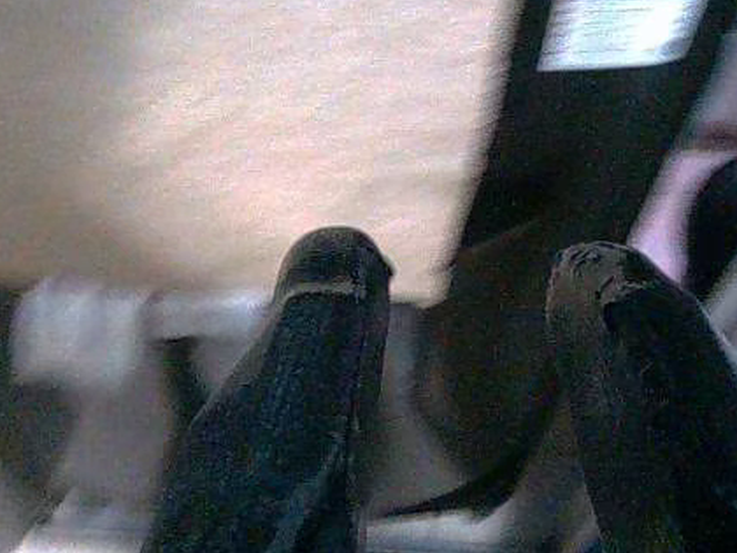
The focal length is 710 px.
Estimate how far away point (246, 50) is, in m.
0.302
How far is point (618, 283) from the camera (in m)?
0.081
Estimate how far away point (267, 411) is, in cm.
6.2
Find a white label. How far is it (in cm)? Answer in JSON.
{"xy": [622, 23], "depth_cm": 31.0}
